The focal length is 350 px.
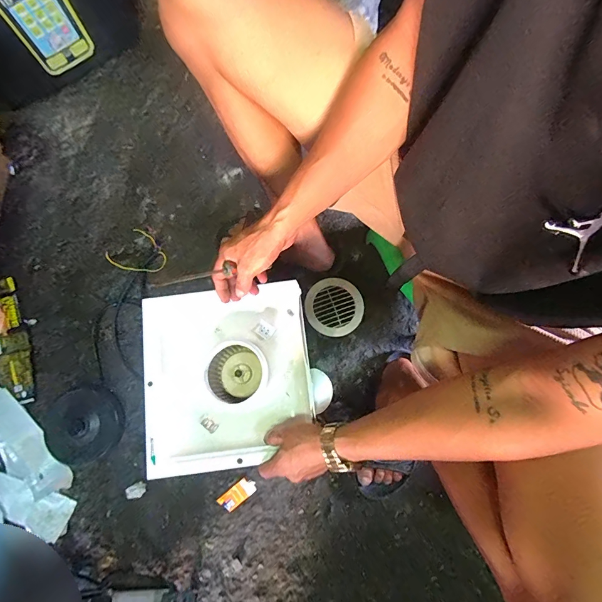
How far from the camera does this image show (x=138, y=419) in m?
0.708

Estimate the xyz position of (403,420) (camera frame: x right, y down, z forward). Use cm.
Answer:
(11.1, 12.9, 37.7)

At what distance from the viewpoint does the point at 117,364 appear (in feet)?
2.407

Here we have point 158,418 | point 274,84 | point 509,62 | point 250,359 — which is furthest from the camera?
point 250,359

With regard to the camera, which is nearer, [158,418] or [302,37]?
[302,37]

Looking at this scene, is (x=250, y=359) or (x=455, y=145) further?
(x=250, y=359)

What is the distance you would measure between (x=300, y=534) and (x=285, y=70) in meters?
0.745

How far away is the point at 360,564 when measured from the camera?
640 mm

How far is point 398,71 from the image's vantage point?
0.359 meters

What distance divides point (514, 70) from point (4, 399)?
3.083 feet

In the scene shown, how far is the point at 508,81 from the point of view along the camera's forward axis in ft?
0.822

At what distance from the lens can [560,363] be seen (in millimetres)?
268

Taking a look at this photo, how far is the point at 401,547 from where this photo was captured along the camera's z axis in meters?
0.641

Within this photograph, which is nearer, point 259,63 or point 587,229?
point 587,229

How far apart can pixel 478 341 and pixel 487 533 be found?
20.4 cm

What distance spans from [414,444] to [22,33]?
1.014 meters

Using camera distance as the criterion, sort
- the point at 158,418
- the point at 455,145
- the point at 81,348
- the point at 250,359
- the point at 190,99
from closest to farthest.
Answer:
the point at 455,145 < the point at 158,418 < the point at 250,359 < the point at 81,348 < the point at 190,99

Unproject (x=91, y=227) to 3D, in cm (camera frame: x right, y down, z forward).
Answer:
(-46.2, -16.2, 79.6)

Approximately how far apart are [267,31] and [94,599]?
0.917 metres

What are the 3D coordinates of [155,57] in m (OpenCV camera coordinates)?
(-0.362, -0.605, 0.899)

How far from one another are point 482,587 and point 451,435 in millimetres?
482

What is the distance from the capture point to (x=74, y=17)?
751mm

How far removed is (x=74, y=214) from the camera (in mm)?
807
